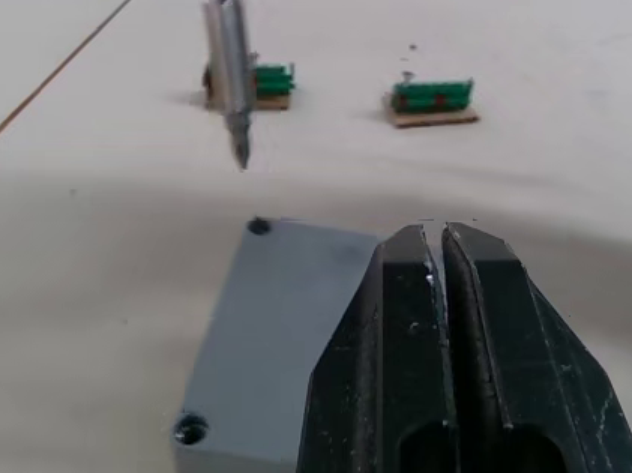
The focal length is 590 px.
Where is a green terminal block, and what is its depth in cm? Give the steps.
Location: (431, 98)
Opposite edges: (390, 99), (470, 96)
Apparent size = √((470 − 390)² + (99 − 96)²) = 80 px
Physical size ≈ 4.7 cm
Depth = focal length × physical size / apparent size = 590 × 4.7 / 80 = 34.7 cm
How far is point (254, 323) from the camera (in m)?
0.157
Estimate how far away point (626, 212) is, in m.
0.300
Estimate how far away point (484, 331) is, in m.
0.067
